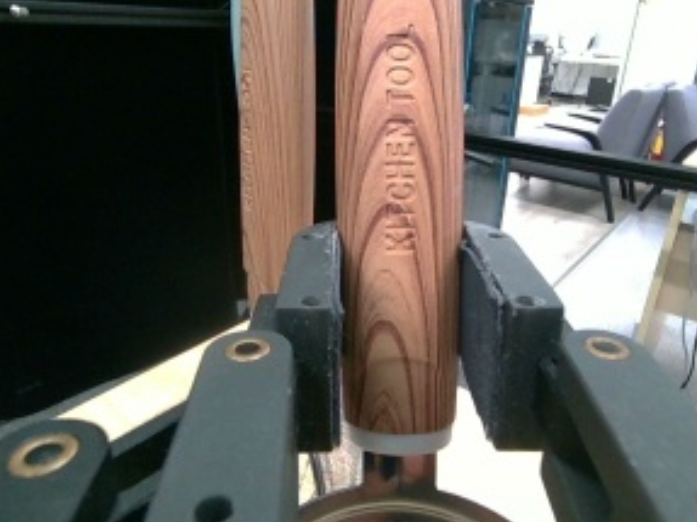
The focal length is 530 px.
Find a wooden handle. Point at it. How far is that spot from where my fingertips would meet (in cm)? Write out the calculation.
Where the fingertips would meet: pixel (409, 282), depth ≈ 11.2 cm
Wooden handle: pixel (399, 3), depth ≈ 9.1 cm
Ahead = object depth − fingertip depth = 9.1 − 11.2 = -2.1 cm
Right of the fingertips ≈ -0.3 cm
Down from the fingertips ≈ -4.9 cm
Total distance = √(ahead² + right² + down²) = √((-2.1)² + (-0.3)² + (-4.9)²) = 5.3 cm
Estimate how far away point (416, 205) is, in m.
0.092
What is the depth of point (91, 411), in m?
0.536
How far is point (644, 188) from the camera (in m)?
3.514
